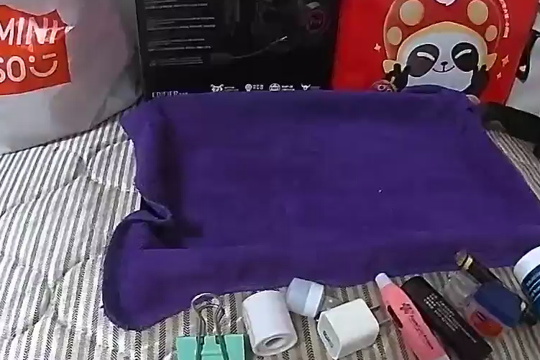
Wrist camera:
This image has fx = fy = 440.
With the white roll at (268, 324) as reference, answer right or left: where is the white Miniso bag at (25, 48) in the image?
left
Is a finger opening of 1.5cm wide enough for the white roll at (268, 324)?
nope
which direction does the green binder clip at (213, 353) need to be dragged to reach the white Miniso bag at (25, 48), right or left?
left
On the screen, to get to the white roll at (268, 324), which vertical direction does the purple towel at (260, 191) need to take?
down
I'm trying to figure out the layout here. Is the purple towel at (260, 191) on the left or the right of the white Miniso bag at (25, 48) in the photo?
right
Where is the purple towel at (260, 191) vertically in the frame compared to the green binder clip at (213, 353), up or down?
up
Judging by the image, which way, down or up, should the white roll at (268, 324) go to reach the white Miniso bag at (25, 48)?
up
